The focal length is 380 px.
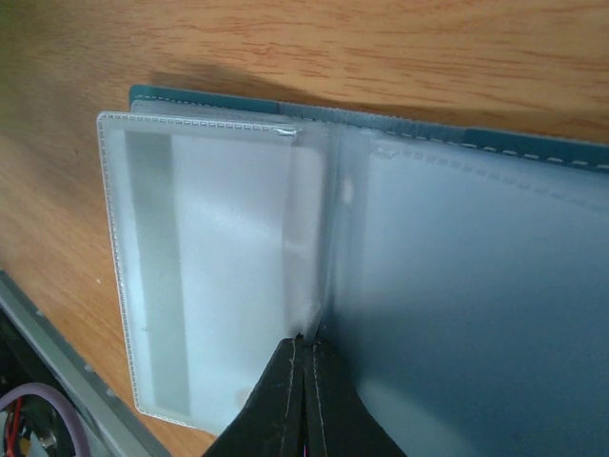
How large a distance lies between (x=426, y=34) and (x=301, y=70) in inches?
1.13

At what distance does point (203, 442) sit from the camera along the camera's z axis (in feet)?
0.494

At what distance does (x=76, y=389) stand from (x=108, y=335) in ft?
0.291

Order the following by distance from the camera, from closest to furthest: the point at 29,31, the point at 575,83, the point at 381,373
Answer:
1. the point at 575,83
2. the point at 381,373
3. the point at 29,31

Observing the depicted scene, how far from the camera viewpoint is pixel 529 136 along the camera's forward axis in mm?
59

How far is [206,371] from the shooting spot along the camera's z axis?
0.356 feet

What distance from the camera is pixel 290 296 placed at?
86 millimetres

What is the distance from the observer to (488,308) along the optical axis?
0.064 meters

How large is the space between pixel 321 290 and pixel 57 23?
0.515 ft

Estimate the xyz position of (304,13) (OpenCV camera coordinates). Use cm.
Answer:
(0.0, -4.6, 8.0)

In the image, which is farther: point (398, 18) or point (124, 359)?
point (124, 359)

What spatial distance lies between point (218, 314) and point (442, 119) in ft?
0.237

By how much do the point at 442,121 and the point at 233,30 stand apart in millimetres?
58

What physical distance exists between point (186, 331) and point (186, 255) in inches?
0.94

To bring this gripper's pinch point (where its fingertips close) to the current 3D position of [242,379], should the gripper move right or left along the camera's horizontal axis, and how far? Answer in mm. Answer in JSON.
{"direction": "left", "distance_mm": 17}

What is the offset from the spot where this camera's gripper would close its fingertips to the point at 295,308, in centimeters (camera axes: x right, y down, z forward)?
(-0.2, -1.5, -0.8)

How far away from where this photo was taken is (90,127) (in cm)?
15.2

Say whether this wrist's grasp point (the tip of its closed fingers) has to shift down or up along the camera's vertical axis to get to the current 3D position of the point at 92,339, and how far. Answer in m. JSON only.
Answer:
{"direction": "down", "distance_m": 0.028}

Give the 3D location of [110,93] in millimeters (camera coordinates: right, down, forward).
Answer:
(-70, -49, 136)

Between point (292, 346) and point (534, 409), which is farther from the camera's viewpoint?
point (292, 346)

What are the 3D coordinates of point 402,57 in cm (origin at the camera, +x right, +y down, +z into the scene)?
(1.9, -3.1, 7.0)

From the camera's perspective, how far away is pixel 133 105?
12.4 cm

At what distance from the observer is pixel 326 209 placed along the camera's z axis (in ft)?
0.252

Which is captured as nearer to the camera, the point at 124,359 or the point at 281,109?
the point at 281,109

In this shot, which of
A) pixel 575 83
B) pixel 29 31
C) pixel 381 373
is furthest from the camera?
pixel 29 31

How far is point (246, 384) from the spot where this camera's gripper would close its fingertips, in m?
0.020

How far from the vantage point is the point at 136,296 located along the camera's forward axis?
0.372ft
